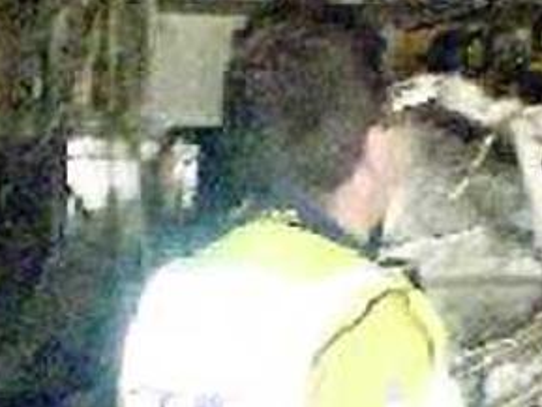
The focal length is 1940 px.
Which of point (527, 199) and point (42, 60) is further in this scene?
point (42, 60)

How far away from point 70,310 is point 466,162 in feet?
15.1

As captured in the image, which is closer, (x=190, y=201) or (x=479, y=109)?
(x=479, y=109)

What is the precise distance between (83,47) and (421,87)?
3572 millimetres

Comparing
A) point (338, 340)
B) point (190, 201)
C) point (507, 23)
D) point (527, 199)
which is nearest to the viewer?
point (338, 340)

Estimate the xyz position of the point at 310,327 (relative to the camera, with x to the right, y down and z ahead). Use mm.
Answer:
(53, 166, 2606)

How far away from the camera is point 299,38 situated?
2723 mm

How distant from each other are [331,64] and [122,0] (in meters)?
8.00

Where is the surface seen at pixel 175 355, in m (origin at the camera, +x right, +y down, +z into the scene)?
(-0.14, 0.22, 2.79)

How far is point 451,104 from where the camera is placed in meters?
8.07

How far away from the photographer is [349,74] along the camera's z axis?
2.72m

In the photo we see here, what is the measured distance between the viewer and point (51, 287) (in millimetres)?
12188

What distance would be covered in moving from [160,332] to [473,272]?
4.66 meters

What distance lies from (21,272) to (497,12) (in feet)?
16.6

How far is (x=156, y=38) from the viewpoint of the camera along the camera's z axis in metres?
11.7

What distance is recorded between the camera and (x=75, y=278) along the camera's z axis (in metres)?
12.1

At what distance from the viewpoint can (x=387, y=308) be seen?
262cm

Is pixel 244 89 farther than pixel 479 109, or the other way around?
pixel 479 109

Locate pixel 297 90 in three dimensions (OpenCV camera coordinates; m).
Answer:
(0.04, -0.16, 2.72)

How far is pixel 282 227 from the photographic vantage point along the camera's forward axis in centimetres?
273

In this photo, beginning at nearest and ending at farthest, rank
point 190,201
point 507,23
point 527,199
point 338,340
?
point 338,340
point 527,199
point 507,23
point 190,201

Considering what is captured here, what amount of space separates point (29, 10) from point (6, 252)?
97.5 inches

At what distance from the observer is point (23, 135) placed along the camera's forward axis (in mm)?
13802
